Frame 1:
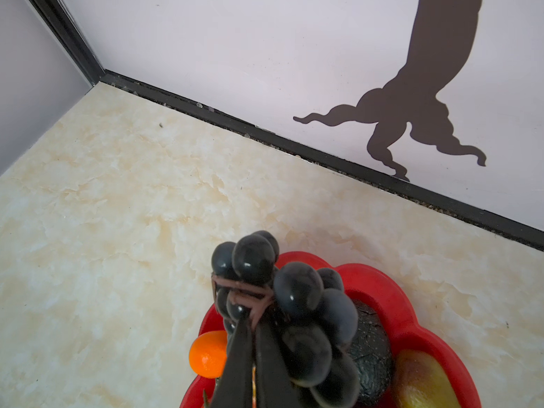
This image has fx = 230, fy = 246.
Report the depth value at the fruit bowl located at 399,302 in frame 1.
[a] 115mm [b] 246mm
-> b
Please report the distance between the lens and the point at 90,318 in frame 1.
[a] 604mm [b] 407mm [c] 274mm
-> c
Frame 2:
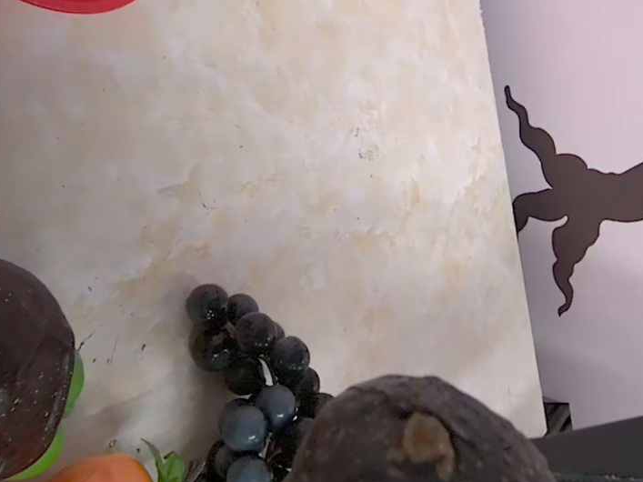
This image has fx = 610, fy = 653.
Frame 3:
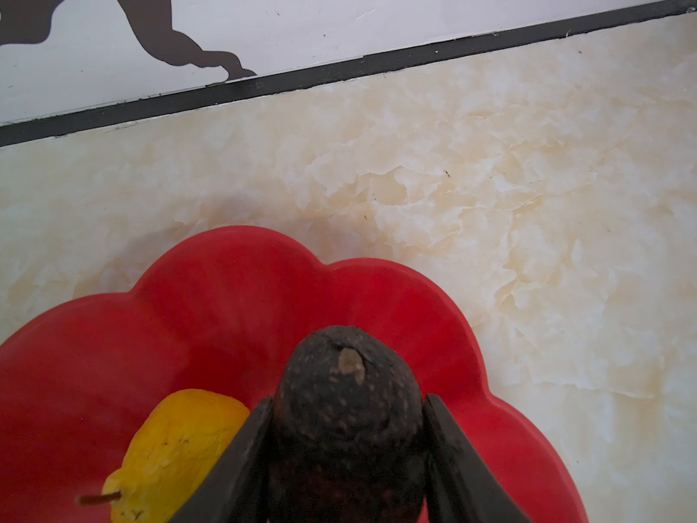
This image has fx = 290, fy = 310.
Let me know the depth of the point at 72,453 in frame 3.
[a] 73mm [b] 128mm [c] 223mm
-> b
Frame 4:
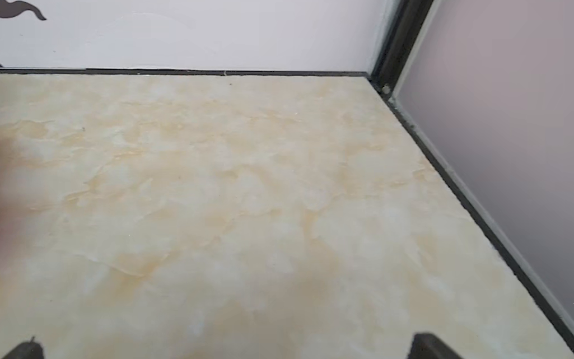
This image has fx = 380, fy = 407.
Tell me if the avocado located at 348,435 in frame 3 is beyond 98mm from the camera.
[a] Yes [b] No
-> b
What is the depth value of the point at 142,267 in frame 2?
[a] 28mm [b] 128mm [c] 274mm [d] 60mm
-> c
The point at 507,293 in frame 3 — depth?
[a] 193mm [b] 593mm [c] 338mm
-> a
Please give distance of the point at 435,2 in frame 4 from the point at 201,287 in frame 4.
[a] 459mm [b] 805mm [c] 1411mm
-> a
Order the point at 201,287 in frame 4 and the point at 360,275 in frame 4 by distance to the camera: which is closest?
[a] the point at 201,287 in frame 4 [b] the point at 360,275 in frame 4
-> a
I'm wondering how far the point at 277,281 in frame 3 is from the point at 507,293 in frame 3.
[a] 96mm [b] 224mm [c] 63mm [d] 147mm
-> d
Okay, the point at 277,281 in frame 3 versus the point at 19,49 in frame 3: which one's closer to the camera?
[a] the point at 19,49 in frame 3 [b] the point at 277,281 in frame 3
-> b
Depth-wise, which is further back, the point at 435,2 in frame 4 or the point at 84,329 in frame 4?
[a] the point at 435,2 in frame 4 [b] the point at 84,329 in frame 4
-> a
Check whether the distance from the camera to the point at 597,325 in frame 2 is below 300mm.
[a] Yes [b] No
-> b
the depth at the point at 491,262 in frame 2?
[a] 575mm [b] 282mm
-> a
